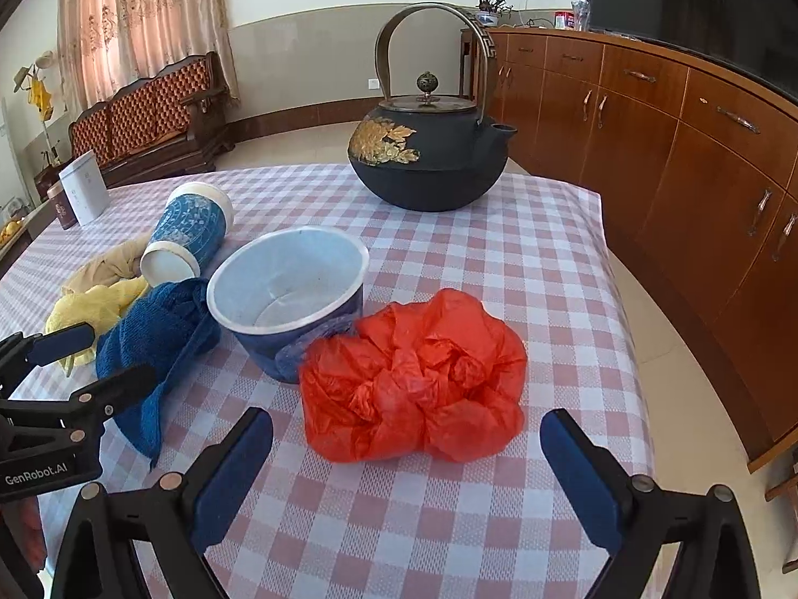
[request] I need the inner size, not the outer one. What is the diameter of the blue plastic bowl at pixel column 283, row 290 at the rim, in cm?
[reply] 7.6
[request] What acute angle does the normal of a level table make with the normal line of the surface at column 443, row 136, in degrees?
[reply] 48
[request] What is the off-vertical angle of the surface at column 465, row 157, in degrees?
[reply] 20
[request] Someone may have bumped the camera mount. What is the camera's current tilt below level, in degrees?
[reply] 43
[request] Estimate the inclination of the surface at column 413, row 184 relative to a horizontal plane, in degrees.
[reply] 67
